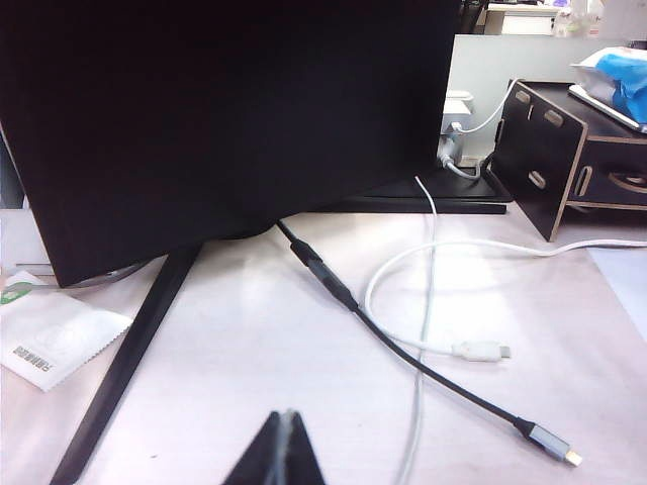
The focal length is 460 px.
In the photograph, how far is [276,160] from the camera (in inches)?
14.52

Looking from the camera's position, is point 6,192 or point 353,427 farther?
point 6,192

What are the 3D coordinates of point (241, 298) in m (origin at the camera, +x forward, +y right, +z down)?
(0.375, -0.074, 0.045)

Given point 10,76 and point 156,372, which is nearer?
point 10,76

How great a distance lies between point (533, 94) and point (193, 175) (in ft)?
1.251

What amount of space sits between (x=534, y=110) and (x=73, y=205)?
0.451 meters

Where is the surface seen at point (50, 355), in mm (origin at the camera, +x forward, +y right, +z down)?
(309, -189, 75)

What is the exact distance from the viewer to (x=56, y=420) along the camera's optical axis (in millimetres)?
270

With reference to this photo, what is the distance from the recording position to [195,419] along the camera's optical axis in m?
0.274

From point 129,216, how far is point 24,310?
0.379 ft

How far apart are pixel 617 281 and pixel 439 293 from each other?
16.4cm

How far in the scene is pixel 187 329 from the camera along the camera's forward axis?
341 mm

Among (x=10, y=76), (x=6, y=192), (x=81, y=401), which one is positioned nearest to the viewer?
(x=10, y=76)

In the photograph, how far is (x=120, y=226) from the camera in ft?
1.029

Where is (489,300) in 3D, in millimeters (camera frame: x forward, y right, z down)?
(379, 130, 47)

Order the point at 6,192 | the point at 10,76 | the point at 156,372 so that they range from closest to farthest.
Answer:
1. the point at 10,76
2. the point at 156,372
3. the point at 6,192

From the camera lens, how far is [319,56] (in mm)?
345

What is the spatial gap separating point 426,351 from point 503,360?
5.3 cm

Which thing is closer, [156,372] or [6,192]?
[156,372]

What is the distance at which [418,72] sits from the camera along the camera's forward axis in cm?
41.4

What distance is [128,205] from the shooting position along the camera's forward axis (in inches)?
12.20

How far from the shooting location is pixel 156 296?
1.192 feet

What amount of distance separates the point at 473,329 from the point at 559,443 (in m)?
0.104
